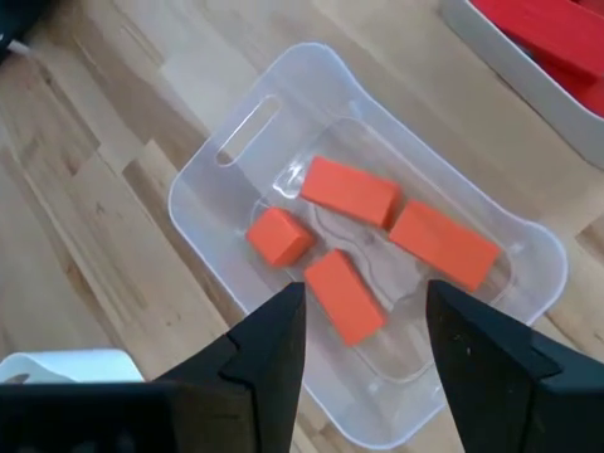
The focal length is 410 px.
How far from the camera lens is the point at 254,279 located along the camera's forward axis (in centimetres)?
32.2

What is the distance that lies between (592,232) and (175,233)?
0.311m

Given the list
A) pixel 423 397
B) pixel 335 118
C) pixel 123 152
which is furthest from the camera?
pixel 123 152

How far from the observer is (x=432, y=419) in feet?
0.866

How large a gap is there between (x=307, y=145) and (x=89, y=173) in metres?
0.220

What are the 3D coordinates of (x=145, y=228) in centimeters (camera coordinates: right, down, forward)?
(-13.7, 0.2, 36.8)

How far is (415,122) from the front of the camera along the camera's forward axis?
0.961 ft

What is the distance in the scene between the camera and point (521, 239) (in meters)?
0.256

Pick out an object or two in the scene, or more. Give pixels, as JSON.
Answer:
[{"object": "clear tray", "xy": [193, 189]}]

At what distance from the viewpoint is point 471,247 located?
235 millimetres

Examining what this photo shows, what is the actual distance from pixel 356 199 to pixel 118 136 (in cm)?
25.3

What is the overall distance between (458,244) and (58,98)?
16.36 inches

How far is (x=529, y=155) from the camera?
261 mm

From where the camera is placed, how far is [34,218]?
1.375 ft

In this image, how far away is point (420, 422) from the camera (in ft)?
0.867

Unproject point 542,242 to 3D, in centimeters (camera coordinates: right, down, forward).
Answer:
(11.8, 0.8, 19.1)

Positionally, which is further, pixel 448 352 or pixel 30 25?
pixel 30 25

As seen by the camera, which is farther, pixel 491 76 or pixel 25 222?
pixel 25 222
